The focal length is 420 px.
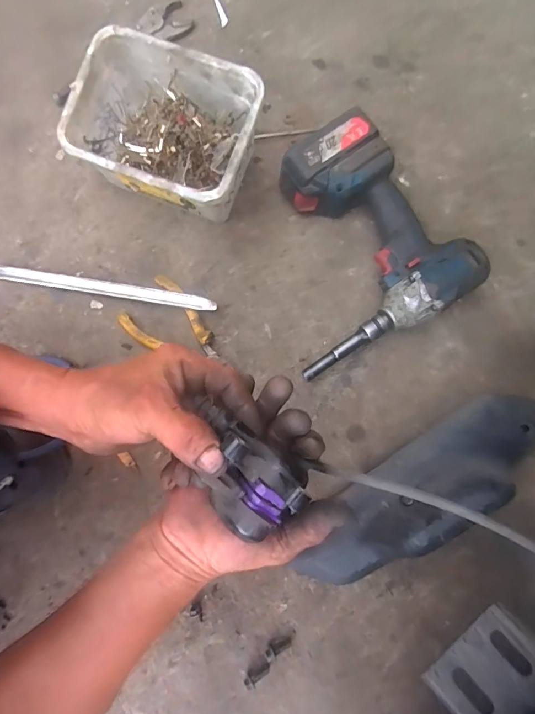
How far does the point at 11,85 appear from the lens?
0.571 metres

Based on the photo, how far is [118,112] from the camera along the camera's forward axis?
503 millimetres

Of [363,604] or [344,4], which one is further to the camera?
[344,4]

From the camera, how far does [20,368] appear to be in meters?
0.255

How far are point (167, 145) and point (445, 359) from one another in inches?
16.01

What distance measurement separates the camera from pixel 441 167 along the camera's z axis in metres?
0.559

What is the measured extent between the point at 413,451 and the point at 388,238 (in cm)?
23.9

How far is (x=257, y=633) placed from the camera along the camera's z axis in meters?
0.435

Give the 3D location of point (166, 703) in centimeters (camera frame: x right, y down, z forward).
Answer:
(-10.3, 35.5, 41.6)

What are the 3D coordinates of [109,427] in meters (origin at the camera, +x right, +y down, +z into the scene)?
(-0.095, 0.043, 0.246)

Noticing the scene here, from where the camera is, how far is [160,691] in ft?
1.371

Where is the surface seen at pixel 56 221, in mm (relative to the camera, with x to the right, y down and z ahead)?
(-267, -171, 520)

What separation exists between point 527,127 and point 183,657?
785 mm

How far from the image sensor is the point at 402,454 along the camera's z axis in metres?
0.459

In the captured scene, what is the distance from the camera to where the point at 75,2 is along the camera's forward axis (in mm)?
606

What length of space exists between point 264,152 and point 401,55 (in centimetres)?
24.4

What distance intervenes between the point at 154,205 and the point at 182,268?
3.71 inches

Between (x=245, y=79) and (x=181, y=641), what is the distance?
587mm

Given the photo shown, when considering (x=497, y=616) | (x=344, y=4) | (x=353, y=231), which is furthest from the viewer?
(x=344, y=4)

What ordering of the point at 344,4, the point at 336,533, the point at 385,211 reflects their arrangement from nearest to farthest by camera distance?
the point at 336,533 → the point at 385,211 → the point at 344,4

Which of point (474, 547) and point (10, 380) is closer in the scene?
point (10, 380)

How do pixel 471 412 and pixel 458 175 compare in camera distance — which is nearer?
pixel 471 412

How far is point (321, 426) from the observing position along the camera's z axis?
19.06 inches
